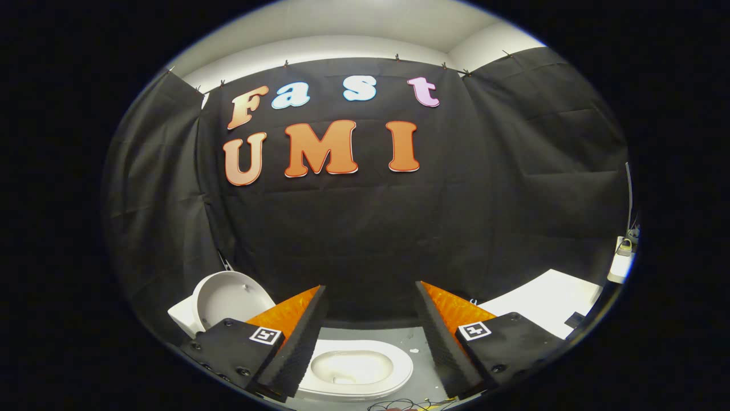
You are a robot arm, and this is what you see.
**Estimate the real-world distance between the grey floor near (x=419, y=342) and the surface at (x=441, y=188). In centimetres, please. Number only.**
112.3

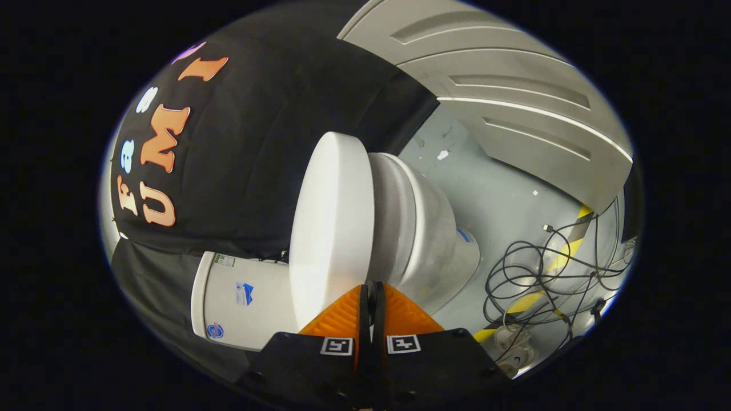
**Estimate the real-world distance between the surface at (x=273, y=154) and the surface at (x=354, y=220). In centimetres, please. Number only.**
83.6

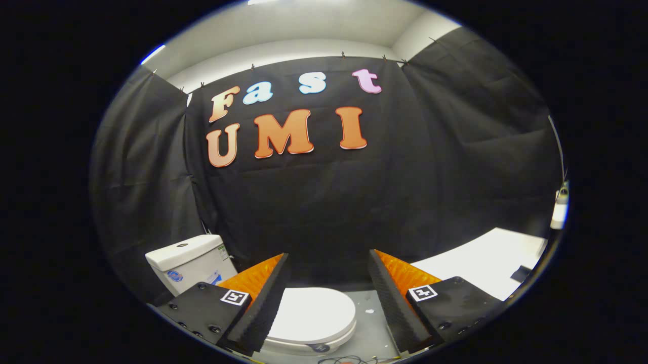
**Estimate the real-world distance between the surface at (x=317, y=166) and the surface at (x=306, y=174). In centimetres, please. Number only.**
8.8

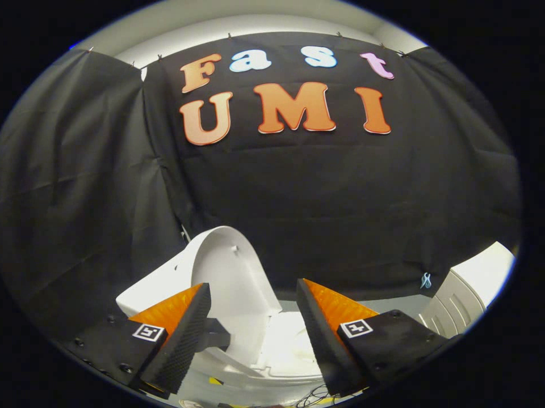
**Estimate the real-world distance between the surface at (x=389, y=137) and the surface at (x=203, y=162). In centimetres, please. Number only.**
106.9

